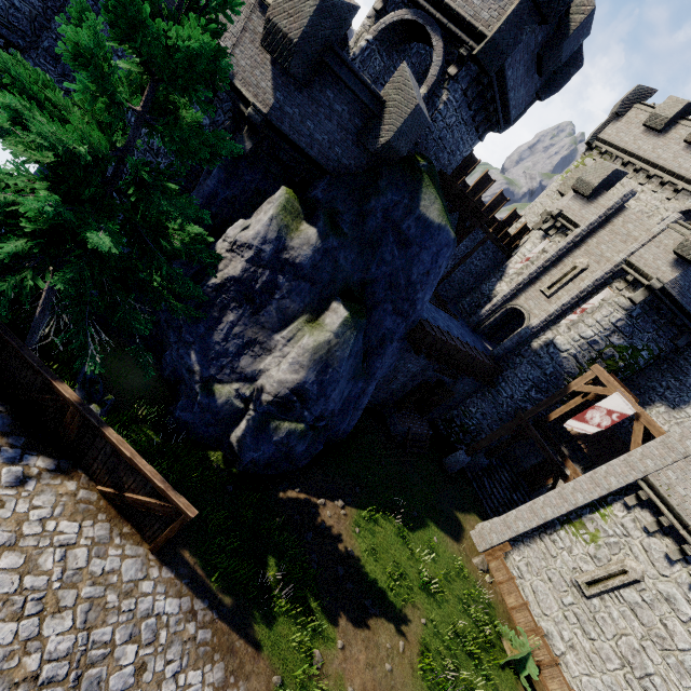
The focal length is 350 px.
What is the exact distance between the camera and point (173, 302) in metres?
9.28

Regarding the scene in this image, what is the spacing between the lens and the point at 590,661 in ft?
45.4

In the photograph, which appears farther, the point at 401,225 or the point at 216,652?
the point at 401,225

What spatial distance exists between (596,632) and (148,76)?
2325 centimetres

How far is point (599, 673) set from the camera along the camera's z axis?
1355 centimetres

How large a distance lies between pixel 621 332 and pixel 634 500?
8.68 metres

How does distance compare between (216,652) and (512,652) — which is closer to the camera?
(216,652)

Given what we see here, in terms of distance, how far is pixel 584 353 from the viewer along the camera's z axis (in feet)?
62.9

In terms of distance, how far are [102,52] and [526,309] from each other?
22.1 metres

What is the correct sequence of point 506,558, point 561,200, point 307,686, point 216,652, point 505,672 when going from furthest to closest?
point 561,200 > point 506,558 > point 505,672 > point 307,686 > point 216,652

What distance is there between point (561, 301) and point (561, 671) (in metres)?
17.2

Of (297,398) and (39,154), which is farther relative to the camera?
(297,398)

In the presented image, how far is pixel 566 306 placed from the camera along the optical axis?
1953 centimetres

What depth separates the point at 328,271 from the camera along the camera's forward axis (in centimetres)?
1138

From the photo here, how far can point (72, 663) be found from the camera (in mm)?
5789

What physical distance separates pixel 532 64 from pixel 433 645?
21.1 metres

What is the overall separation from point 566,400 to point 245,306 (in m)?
19.2

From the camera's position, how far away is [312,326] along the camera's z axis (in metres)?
11.5

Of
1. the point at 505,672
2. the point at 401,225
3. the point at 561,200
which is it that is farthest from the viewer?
the point at 561,200

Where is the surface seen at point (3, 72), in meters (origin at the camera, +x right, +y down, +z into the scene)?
(-5.51, -4.40, 5.57)

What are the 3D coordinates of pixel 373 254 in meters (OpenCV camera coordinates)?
(0.97, -3.22, 12.20)

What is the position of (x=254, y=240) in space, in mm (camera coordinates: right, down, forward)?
(-2773, -3199, 10500)

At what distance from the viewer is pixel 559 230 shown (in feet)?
70.2
